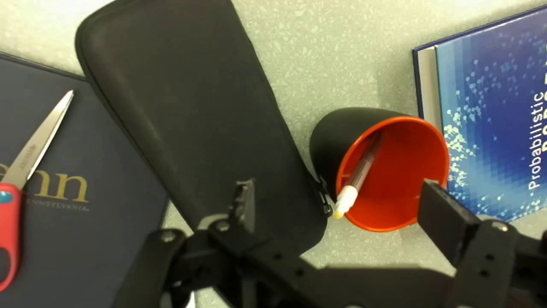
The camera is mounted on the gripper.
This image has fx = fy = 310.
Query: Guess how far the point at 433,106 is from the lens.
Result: about 277 millimeters
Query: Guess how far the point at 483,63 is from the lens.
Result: about 264 millimeters
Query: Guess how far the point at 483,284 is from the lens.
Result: about 79 millimeters
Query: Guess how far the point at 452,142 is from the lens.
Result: about 282 millimeters
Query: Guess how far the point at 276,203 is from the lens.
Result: about 238 millimeters
